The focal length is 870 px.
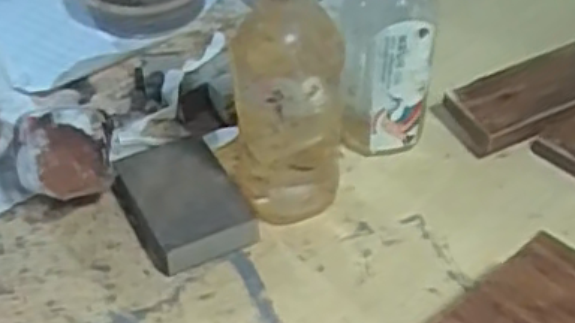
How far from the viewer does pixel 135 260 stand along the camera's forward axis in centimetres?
59.1

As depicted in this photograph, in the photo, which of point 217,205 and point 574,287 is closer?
point 574,287

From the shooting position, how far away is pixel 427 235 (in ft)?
2.005

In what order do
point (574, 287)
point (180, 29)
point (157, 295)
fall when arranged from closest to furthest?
point (574, 287), point (157, 295), point (180, 29)

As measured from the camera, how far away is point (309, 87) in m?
0.521

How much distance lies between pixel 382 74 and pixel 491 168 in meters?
0.123

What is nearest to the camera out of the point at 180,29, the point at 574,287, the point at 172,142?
the point at 574,287

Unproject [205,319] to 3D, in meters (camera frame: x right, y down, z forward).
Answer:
(-0.053, 0.103, 0.561)

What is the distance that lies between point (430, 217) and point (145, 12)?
1.040ft

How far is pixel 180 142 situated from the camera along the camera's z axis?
0.633 m

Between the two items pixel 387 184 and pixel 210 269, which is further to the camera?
pixel 387 184

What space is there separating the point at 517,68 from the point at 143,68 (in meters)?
0.309

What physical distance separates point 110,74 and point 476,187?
32.8 cm

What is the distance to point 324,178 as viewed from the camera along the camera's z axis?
0.597 metres

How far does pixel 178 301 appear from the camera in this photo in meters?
0.570

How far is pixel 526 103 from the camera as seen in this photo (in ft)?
2.200

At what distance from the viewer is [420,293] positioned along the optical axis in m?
0.581

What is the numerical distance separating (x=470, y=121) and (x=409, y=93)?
65 mm

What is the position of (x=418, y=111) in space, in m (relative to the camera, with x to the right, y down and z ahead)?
(0.096, -0.037, 0.639)

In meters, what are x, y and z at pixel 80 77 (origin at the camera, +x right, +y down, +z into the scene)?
(-0.178, -0.073, 0.751)

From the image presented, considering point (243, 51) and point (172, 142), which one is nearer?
point (243, 51)

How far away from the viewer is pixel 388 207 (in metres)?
0.630

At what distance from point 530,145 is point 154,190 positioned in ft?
0.936
